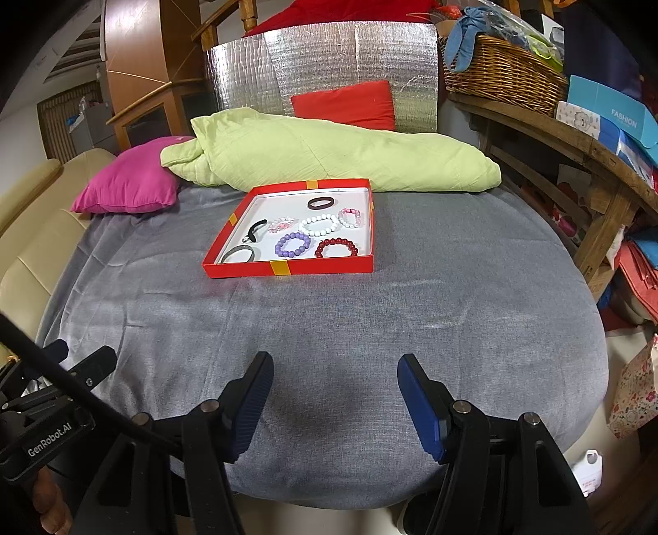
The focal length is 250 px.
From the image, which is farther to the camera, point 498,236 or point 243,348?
point 498,236

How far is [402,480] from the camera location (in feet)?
0.648

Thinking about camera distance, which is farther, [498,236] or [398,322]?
[498,236]

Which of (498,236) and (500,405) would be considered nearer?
(500,405)

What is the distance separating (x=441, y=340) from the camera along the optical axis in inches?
10.46

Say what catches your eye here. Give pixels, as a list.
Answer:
- grey bangle (239,254)
- dark band (320,203)

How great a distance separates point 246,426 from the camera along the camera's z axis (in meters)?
0.075

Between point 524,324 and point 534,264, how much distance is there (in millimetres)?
151

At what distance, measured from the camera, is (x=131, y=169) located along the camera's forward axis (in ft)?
1.688

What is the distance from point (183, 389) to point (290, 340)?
152mm

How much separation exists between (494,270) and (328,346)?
0.278 metres

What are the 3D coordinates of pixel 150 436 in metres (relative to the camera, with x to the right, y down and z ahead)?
(-0.054, 0.044, 0.051)

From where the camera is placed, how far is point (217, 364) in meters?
0.273

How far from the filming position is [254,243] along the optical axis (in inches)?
16.65

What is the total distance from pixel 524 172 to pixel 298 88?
0.972 meters

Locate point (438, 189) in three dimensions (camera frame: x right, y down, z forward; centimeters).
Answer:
(23.7, -22.7, 50.4)

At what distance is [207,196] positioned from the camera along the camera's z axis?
60.7 centimetres

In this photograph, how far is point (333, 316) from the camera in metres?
0.303
